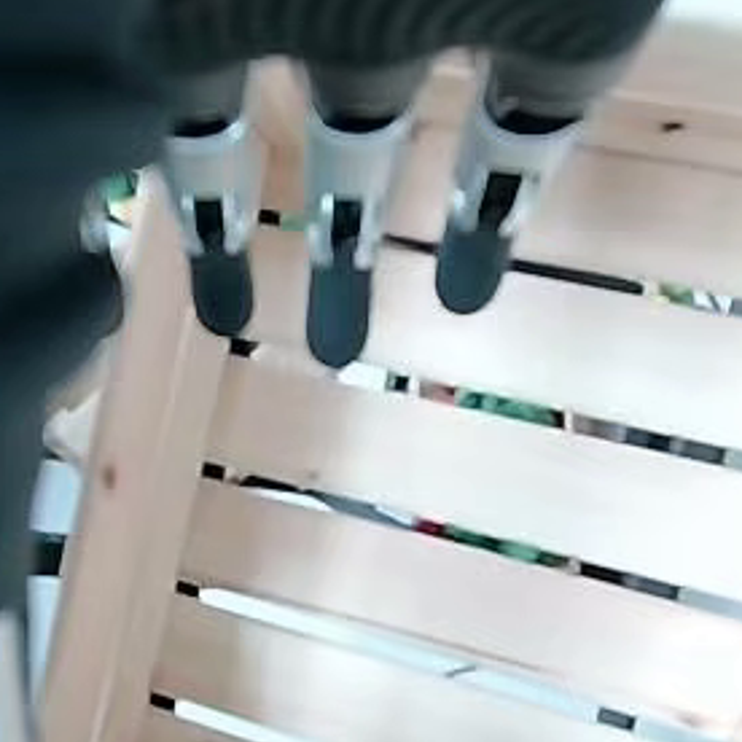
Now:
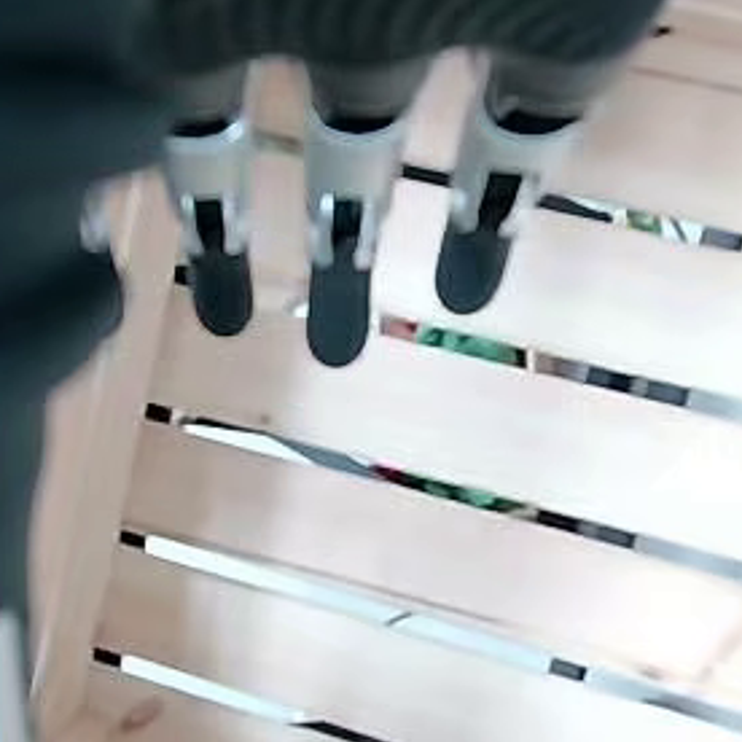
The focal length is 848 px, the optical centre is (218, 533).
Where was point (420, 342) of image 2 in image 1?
[460, 405]
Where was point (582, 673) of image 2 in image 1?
[630, 722]
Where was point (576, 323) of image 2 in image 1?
[611, 387]
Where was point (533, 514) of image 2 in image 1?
[577, 568]
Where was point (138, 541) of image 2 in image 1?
[193, 591]
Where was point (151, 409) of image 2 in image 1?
[207, 468]
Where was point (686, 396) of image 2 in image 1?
[723, 455]
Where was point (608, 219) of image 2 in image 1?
[640, 290]
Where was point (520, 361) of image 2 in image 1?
[558, 422]
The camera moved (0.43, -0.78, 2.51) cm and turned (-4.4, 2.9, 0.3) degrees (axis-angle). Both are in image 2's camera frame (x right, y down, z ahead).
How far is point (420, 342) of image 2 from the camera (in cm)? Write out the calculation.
Match in image 1: (460, 405)
Lens distortion: small
Without the rotation = (460, 405) rotated by (4.4, -2.9, -0.3) degrees = (417, 338)
Disparity in y = 338 - 342 = -4 px, too small to triangulate
Estimated depth ≈ 35.2 cm
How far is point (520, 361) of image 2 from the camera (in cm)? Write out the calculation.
Match in image 1: (558, 422)
Lens distortion: small
Without the rotation = (558, 422) rotated by (4.4, -2.9, -0.3) degrees = (512, 356)
Disparity in x = 512 - 520 = -8 px, too small to triangulate
Estimated depth ≈ 34.5 cm
